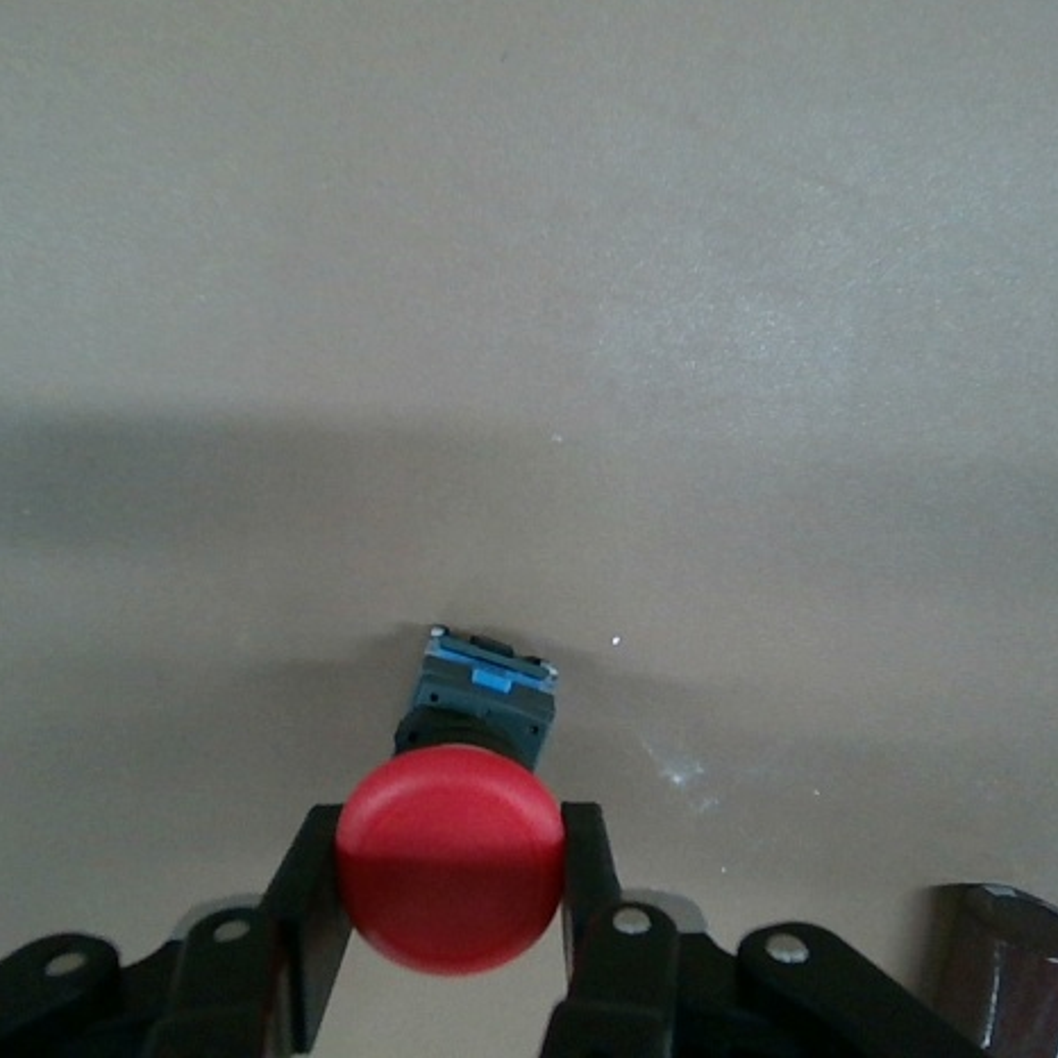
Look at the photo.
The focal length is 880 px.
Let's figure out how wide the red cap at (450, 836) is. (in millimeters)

Roughly 35 millimeters.

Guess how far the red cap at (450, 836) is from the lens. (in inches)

Somewhere near 5.4 inches.

